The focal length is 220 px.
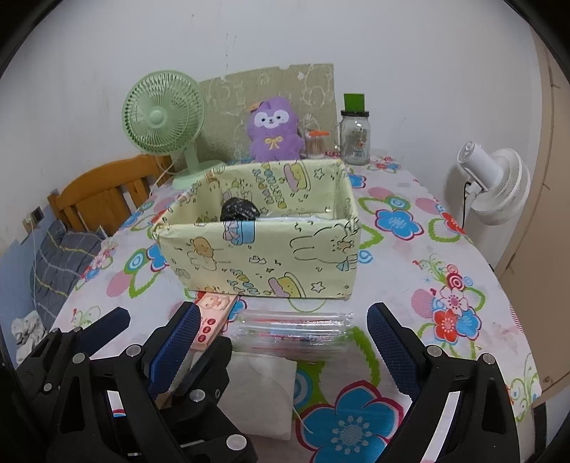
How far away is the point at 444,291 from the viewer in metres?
0.20

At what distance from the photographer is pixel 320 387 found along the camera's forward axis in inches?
5.96

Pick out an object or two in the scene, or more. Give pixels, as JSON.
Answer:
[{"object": "clear plastic pack", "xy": [296, 331]}]

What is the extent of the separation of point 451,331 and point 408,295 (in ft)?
0.21

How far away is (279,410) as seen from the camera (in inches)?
4.97

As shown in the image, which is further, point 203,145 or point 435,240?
point 203,145

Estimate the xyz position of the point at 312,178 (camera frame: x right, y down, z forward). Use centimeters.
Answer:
(3.9, -8.8, 28.4)

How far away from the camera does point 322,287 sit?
205mm

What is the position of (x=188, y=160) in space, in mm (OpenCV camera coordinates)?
(-263, -232, 536)

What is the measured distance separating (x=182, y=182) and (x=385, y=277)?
52.8 cm

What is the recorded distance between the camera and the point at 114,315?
123 mm

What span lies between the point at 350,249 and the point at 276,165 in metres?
0.17

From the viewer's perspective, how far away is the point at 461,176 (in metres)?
0.61

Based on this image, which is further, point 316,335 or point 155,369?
point 316,335

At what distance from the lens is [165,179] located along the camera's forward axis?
0.65 meters

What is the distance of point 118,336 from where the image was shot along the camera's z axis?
199 mm

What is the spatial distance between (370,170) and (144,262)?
0.51m

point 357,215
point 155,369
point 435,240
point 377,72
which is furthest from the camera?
point 377,72
